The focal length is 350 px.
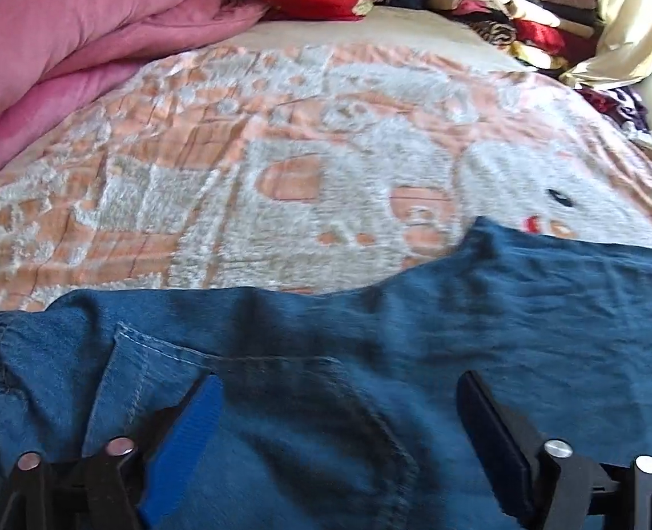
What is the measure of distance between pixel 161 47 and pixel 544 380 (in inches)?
26.55

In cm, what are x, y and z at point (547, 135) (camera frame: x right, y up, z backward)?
(28.1, 17.2, -36.5)

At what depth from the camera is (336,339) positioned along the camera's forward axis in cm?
13.6

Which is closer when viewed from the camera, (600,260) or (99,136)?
(600,260)

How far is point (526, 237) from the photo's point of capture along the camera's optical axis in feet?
0.648

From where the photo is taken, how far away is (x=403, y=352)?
5.43 inches

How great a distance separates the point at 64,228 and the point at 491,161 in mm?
355

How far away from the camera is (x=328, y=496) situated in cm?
10.5

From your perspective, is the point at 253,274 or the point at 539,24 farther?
the point at 539,24

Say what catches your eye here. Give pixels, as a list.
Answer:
- pink quilt (24,65)

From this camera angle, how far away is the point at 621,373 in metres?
0.139

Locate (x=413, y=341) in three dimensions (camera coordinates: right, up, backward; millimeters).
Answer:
(37, -32, -144)

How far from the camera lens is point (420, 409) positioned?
126 millimetres

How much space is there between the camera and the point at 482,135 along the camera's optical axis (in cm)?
32.2

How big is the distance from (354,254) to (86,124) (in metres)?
0.370

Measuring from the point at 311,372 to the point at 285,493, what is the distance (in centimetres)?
4.7

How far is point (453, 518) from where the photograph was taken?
0.101m

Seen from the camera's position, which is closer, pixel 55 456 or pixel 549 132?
pixel 55 456
